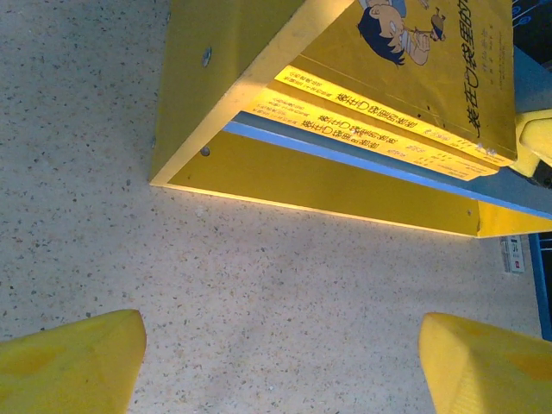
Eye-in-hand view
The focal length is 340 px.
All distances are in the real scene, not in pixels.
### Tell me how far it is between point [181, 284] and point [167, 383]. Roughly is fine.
roughly 8 cm

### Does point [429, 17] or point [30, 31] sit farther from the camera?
point [30, 31]

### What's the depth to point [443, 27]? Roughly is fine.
roughly 21 cm

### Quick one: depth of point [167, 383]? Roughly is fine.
roughly 26 cm

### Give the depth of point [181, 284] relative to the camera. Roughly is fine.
roughly 28 cm

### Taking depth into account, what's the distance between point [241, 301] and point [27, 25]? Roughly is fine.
roughly 28 cm

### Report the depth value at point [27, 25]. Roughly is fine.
roughly 26 cm

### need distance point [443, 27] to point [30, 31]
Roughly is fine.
roughly 30 cm

